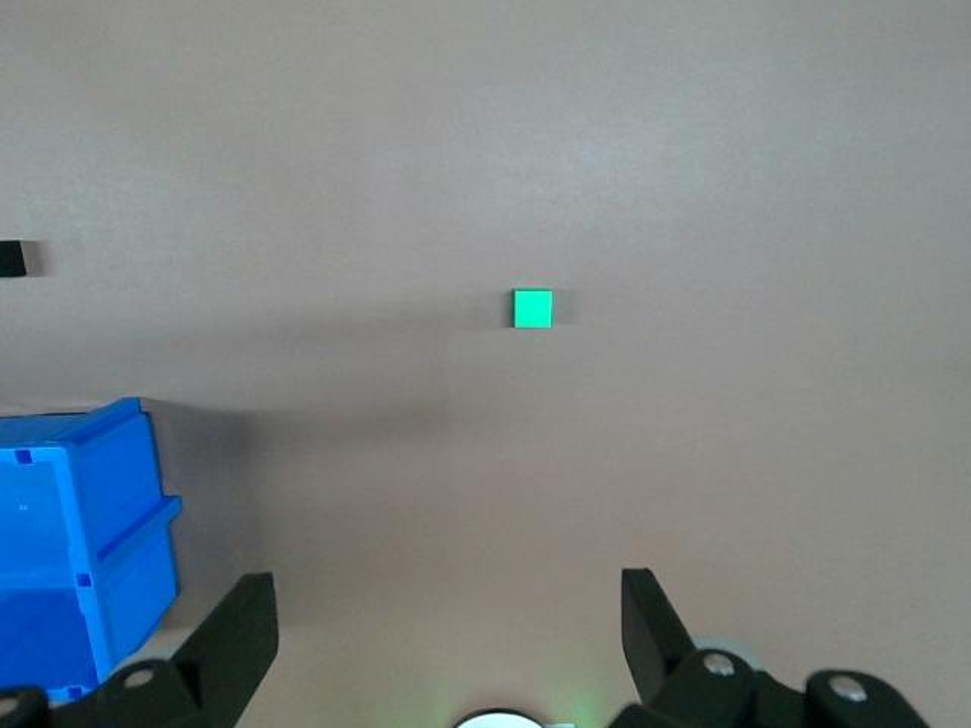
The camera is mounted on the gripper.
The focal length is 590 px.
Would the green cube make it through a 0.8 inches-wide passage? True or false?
False
